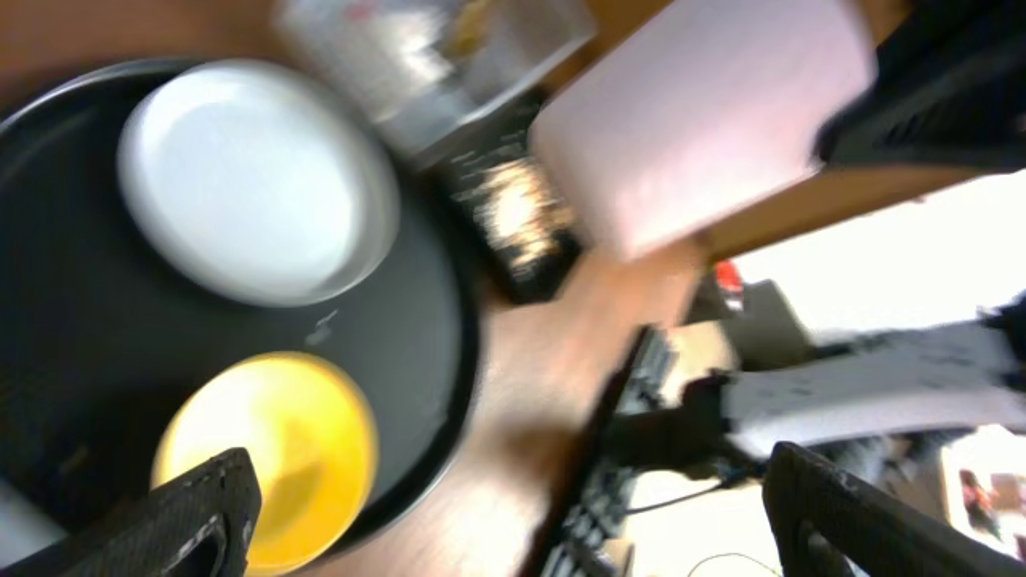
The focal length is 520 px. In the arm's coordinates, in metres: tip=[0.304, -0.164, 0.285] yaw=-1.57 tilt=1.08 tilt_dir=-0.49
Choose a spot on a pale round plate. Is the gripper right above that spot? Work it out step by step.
Pale round plate: at (262, 194)
Going straight down, the gripper lands at: (167, 509)
Error right in the picture ≈ 0.006 m
Error up in the picture ≈ 0.220 m
Picture right, in the arm's axes = (cos(yaw), sin(yaw)) = (cos(-1.57), sin(-1.57)) = (0.001, -1.000)
Picture up, in the arm's axes = (-sin(yaw), cos(yaw)) = (1.000, 0.001)
Move = error right × picture right + error up × picture up = 0.006 × (0.001, -1.000) + 0.220 × (1.000, 0.001) = (0.220, -0.006) m
Target = tip + move = (0.304, -0.164) + (0.220, -0.006) = (0.524, -0.170) m
Length of the move = √(0.220² + (-0.006)²) = 0.220 m
Lined up (within 0.02 m)? 0.220 ≥ 0.02, so no
